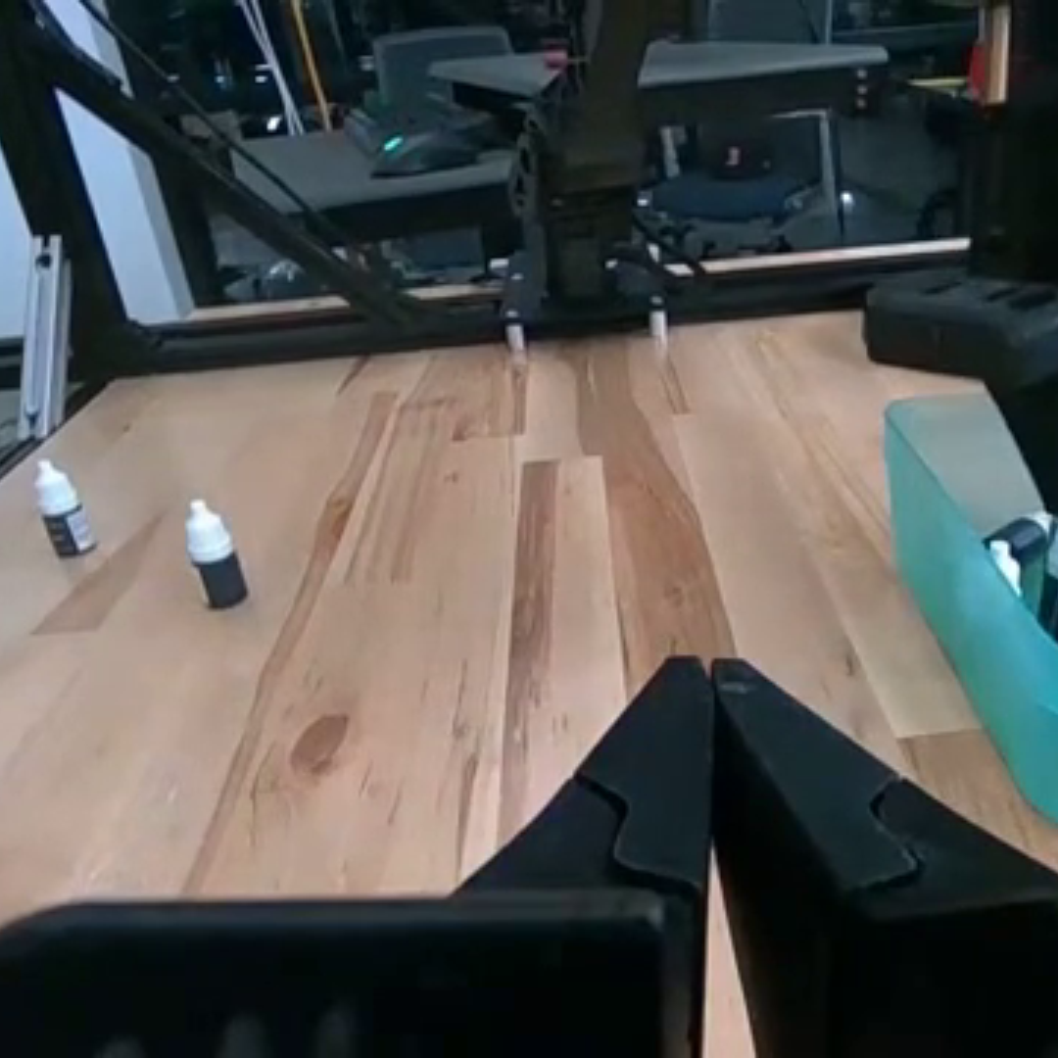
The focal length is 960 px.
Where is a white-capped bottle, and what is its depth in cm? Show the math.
Pixel: (63, 512)
Opposite edges: (42, 463), (78, 553)
Apparent size = √((78 - 42)² + (553 - 463)²) = 97 px
True size ≈ 4.7 cm
Depth = focal length · true size / apparent size = 960 · 4.7 / 97 = 46.5 cm
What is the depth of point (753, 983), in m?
0.08
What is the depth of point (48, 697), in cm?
37.7
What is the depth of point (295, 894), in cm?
28.0
